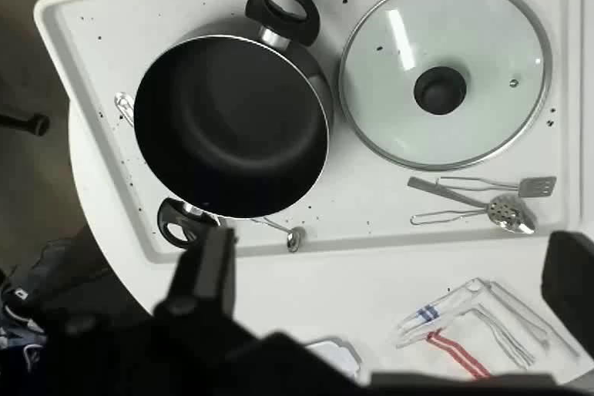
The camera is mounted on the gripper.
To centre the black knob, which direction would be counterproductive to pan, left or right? left
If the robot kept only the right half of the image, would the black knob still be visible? yes
